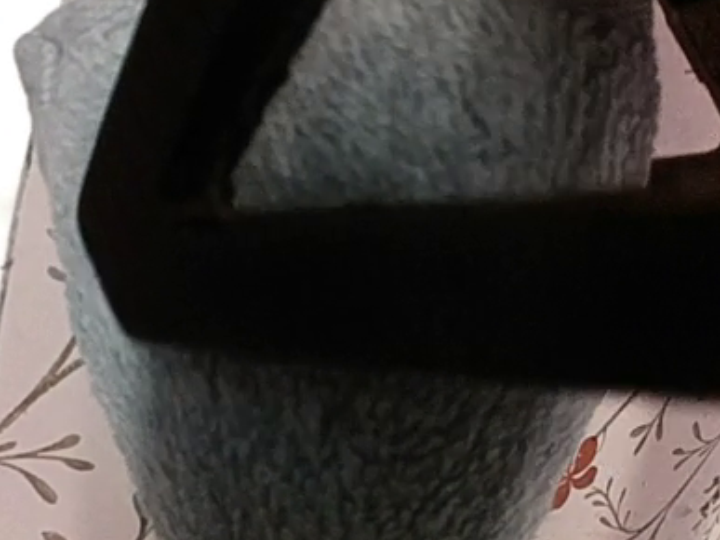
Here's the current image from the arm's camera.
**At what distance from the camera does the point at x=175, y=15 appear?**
Roughly 43 millimeters

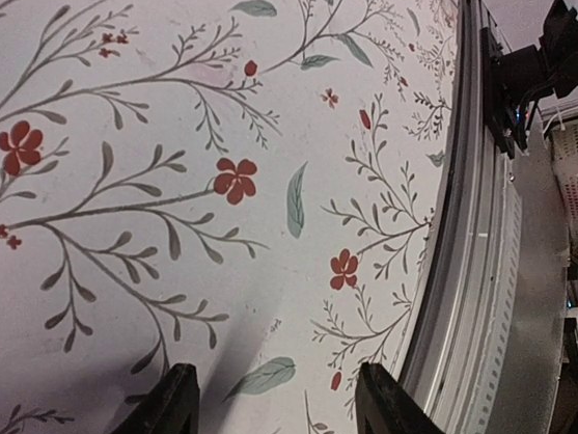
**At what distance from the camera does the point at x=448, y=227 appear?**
Roughly 245 millimeters

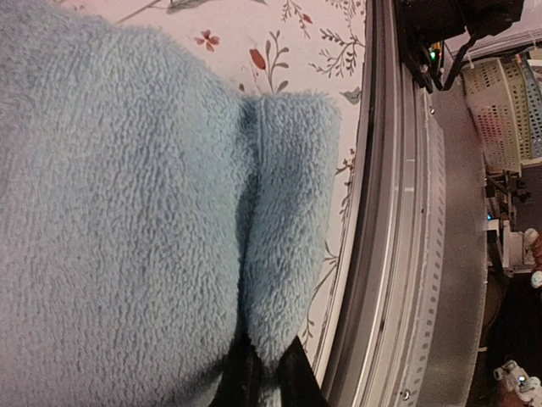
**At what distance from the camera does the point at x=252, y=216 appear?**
Roughly 92 millimeters

